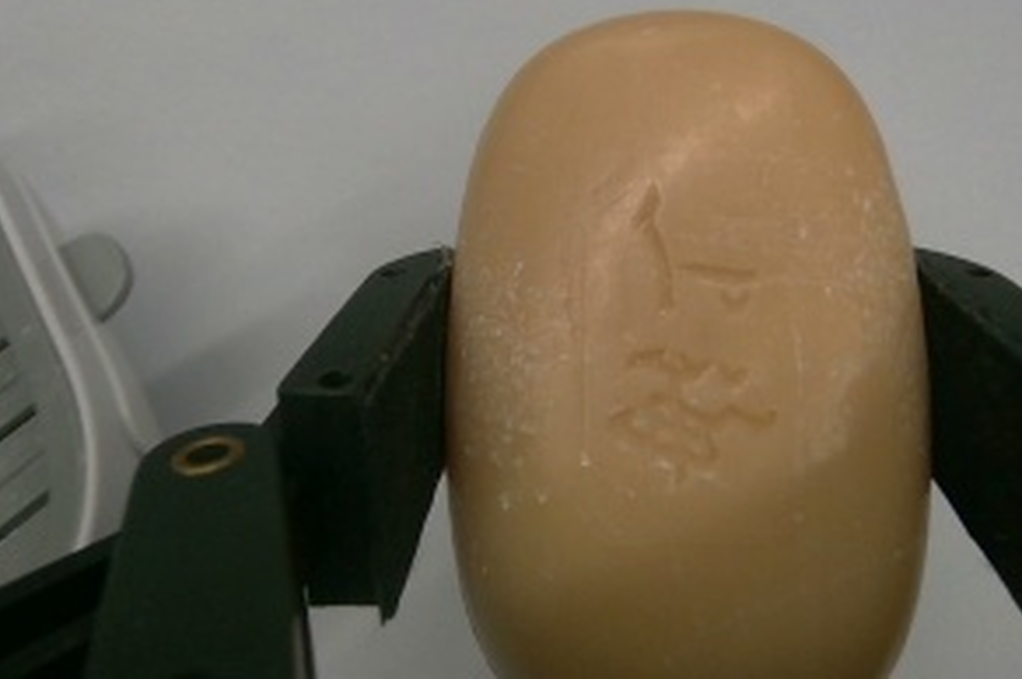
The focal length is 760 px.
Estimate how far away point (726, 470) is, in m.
0.073
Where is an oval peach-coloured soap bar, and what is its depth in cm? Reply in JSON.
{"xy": [691, 453], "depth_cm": 7.3}
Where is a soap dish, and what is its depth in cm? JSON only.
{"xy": [5, 428], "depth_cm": 13.3}
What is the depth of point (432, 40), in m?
0.233
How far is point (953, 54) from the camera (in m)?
0.231
